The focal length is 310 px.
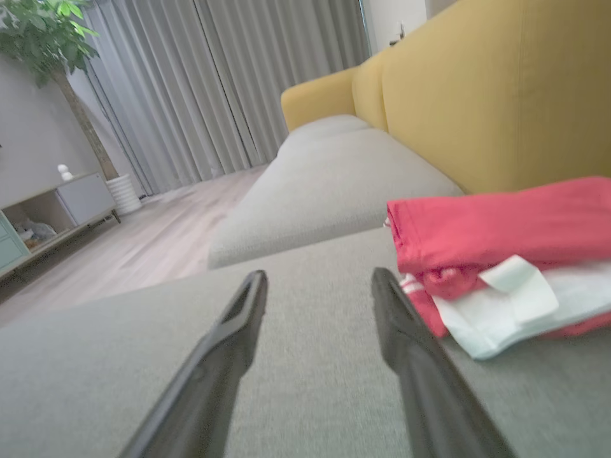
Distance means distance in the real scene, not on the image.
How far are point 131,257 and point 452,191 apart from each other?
6.154ft

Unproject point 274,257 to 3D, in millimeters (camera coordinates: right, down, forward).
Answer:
(-44, 41, 448)

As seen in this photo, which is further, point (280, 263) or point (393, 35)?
point (393, 35)

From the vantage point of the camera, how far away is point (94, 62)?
3450 mm

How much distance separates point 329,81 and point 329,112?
236mm

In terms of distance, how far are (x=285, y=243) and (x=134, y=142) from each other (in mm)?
3816

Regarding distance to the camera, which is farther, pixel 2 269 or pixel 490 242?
pixel 2 269

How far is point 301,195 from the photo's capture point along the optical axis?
2.371 ft

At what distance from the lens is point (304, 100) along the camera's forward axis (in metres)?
2.73

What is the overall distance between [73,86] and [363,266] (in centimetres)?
410.5

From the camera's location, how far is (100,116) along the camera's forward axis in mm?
3611

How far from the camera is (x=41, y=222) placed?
96.76 inches

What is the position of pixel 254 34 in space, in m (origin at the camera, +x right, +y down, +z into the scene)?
(-0.508, -1.954, 3.299)

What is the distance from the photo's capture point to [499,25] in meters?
0.49

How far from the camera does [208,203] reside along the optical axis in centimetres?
266.5

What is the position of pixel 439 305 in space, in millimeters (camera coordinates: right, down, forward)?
(95, 54, 216)

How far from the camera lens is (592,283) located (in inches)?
7.20

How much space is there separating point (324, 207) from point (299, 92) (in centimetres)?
236.0

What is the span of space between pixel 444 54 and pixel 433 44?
0.10 meters

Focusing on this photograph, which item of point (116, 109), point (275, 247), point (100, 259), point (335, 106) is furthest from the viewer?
point (116, 109)

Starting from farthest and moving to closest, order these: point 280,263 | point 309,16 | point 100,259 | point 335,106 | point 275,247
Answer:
point 309,16
point 335,106
point 100,259
point 275,247
point 280,263

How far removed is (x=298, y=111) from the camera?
2774 millimetres

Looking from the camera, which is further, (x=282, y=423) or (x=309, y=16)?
(x=309, y=16)
